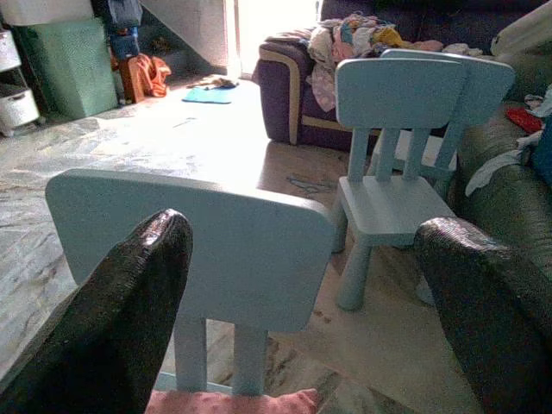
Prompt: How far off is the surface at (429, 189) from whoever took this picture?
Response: 109.8 cm

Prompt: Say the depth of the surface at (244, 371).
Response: 52.0 cm

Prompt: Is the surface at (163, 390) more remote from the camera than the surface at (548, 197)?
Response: no

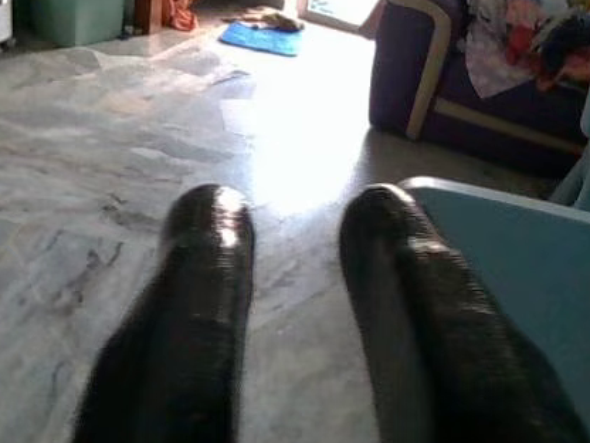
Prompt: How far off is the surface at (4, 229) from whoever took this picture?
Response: 131.6 cm

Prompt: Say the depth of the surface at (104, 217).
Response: 140.9 cm

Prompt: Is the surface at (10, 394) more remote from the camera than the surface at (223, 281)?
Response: yes

